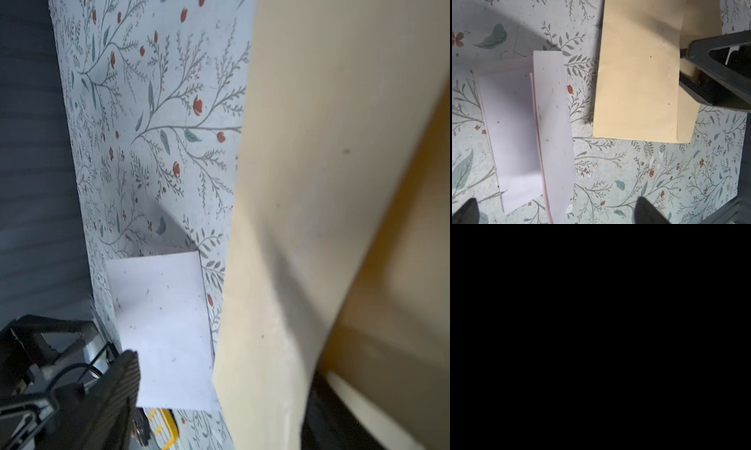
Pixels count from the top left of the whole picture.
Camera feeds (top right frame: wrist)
Work out whether pixel (x=590, y=210) or the letter at (x=520, y=129) is the more distant one.
Pixel (x=590, y=210)
Is the camera closer to pixel (x=719, y=70) than to the envelope at (x=643, y=47)? (Y/N)
Y
Distance of the envelope at (x=643, y=47) relative to the letter at (x=520, y=129)? Use centimeters.
16.0 cm
How far is pixel (x=663, y=114) from me, looking through this camera? Use centimeters.
24.3 cm
Determine the distance from pixel (x=663, y=114) to pixel (x=719, y=70). Use centimeters.
7.4 cm
Estimate the camera's range to pixel (x=656, y=120). Use centimeters.
24.1 cm
Straight-line distance, pixel (x=590, y=210) to pixel (x=684, y=173)? Use centimeters.
23.7 cm
Tell me the distance from the camera to pixel (x=463, y=6). Use centimeters.
11.8 cm
